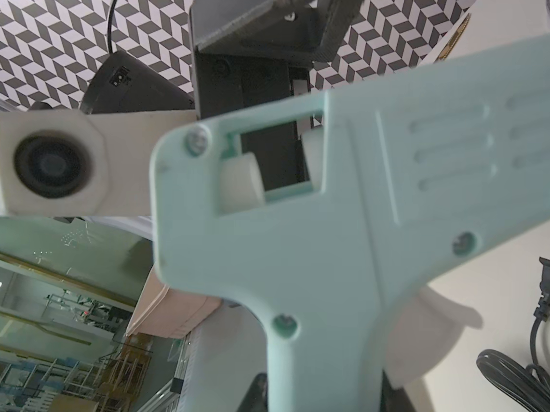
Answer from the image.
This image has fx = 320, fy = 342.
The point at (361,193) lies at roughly 0.064 m from the camera.
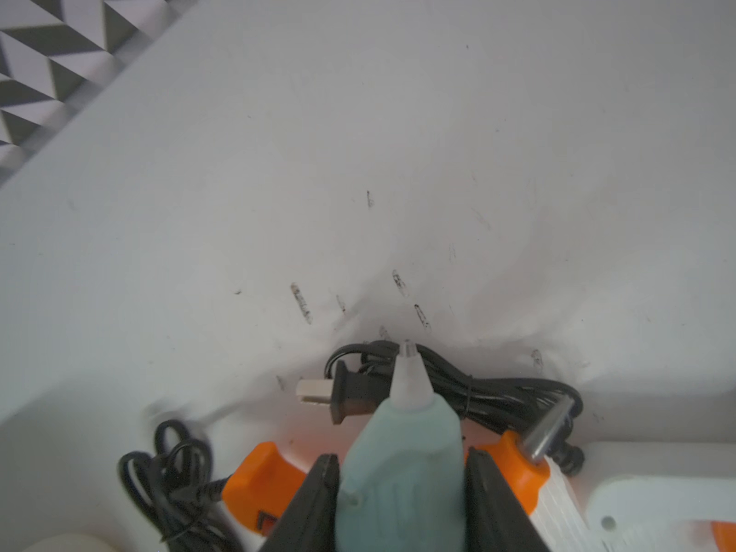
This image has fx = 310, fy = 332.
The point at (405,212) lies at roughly 0.143 m from the camera.
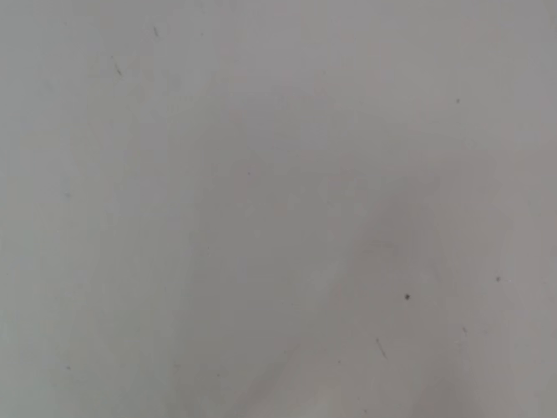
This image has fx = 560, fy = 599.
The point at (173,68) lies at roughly 0.111 m from the camera.
